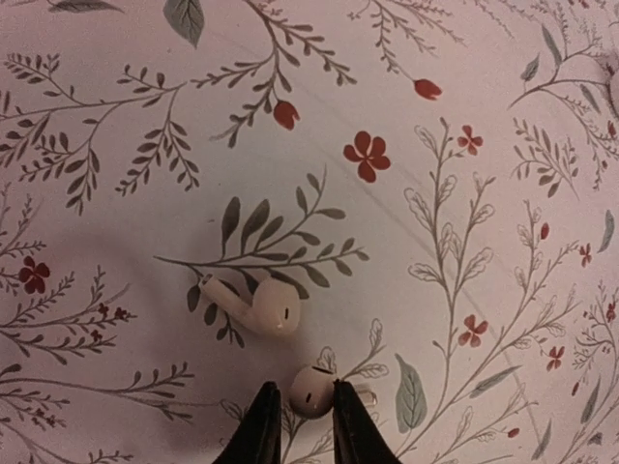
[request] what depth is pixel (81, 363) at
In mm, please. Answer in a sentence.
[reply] Relative to the camera, pixel (81, 363) sits at a depth of 92 mm.
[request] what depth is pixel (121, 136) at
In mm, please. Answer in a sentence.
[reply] Relative to the camera, pixel (121, 136) sits at a depth of 98 mm.
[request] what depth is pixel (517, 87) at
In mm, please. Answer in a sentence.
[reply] Relative to the camera, pixel (517, 87) sits at a depth of 124 mm.
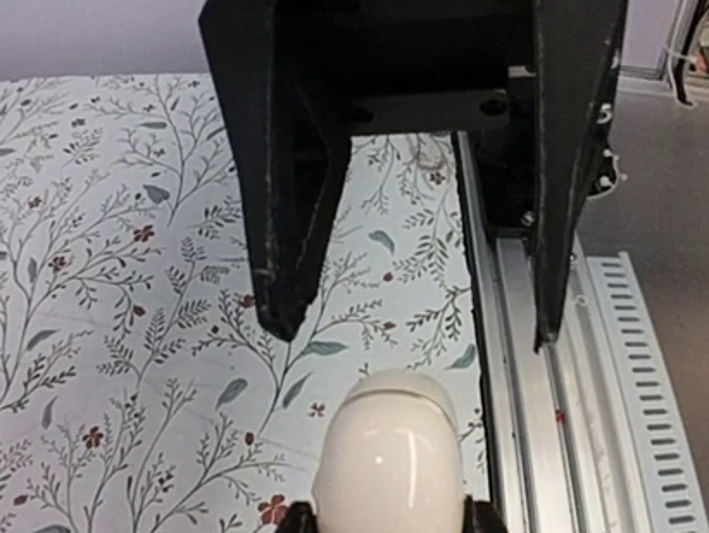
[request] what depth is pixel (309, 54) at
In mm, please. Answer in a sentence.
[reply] Relative to the camera, pixel (309, 54) sits at a depth of 151 mm.
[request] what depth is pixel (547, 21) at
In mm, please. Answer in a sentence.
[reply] Relative to the camera, pixel (547, 21) sits at a depth of 108 mm.
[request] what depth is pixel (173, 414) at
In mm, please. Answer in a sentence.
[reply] Relative to the camera, pixel (173, 414) sits at a depth of 348 mm.
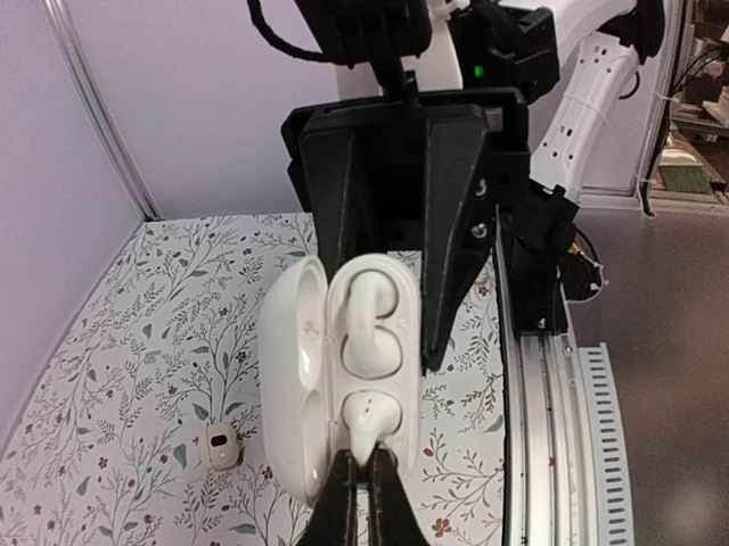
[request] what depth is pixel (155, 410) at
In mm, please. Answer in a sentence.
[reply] Relative to the camera, pixel (155, 410) sits at a depth of 432 mm.
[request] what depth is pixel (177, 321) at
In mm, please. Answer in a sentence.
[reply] Relative to the camera, pixel (177, 321) sits at a depth of 539 mm.
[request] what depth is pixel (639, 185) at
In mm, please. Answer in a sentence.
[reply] Relative to the camera, pixel (639, 185) sits at a depth of 559 mm.
